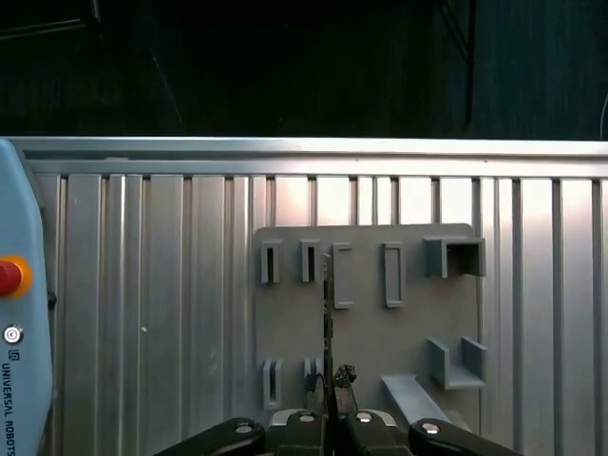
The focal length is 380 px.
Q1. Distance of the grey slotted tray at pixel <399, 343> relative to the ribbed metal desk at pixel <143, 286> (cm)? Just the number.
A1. 24.5

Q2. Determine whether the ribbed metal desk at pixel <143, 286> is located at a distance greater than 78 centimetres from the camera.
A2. nope

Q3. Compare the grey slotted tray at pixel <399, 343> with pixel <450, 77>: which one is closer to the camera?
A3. grey slotted tray at pixel <399, 343>

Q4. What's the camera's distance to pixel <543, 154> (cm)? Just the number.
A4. 36.0

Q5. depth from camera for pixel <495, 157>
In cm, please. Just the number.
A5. 36.1

